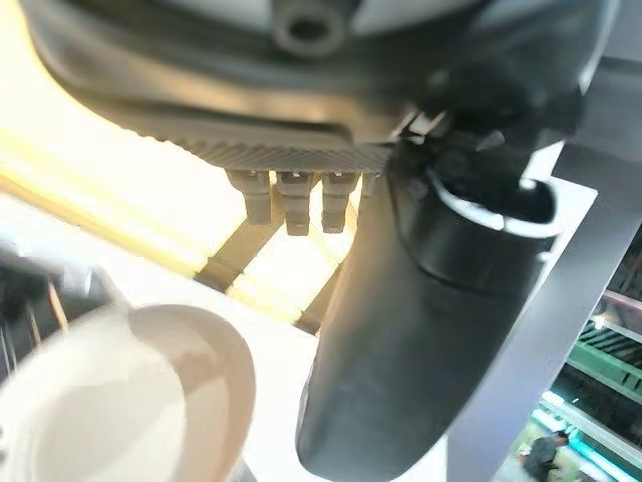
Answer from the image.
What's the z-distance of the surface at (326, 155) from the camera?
0.065 m
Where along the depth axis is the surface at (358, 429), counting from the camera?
0.082 m
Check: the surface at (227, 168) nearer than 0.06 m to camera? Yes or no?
no
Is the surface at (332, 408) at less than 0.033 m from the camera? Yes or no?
no
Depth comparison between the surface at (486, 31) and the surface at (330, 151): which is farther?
the surface at (330, 151)
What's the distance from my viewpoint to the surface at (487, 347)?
0.061 m
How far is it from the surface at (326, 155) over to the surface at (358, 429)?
0.070 m
